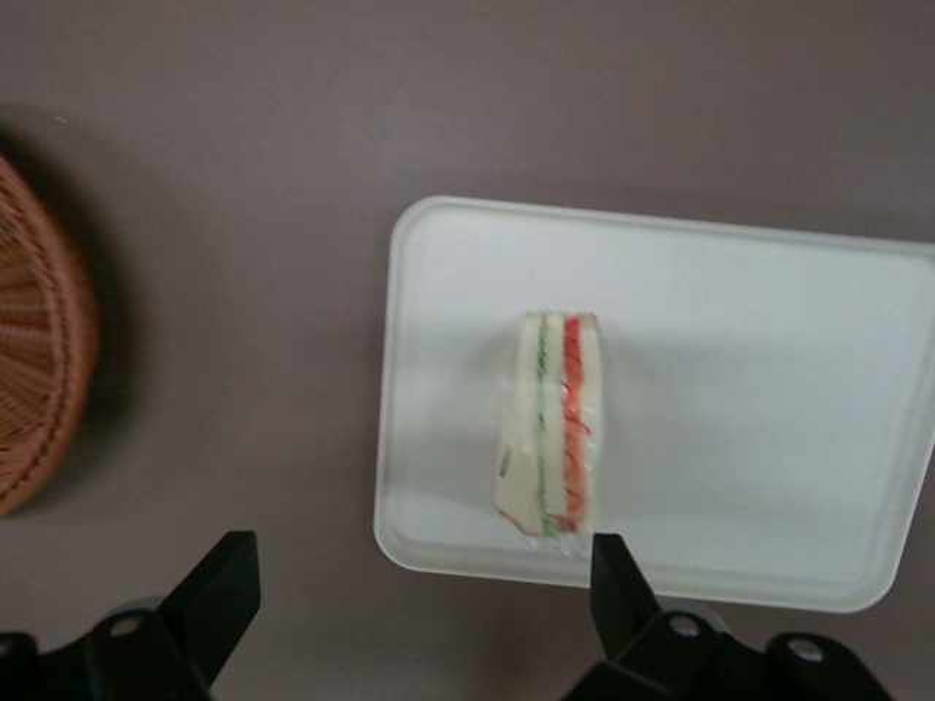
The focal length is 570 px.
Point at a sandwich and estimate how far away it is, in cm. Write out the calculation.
Pixel: (548, 428)
Opposite edges: (503, 419), (600, 430)
Apparent size = sqrt((600 - 503)^2 + (430 - 419)^2) = 98 px
Real size: about 5.9 cm
Depth = focal length * real size / apparent size = 570 * 5.9 / 98 = 34.3 cm
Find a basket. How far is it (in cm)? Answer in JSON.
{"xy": [38, 380], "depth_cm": 38.7}
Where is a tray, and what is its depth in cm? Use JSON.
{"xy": [729, 438], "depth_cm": 39.5}
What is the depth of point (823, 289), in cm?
37.0
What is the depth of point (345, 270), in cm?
38.0
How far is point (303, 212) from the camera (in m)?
0.372
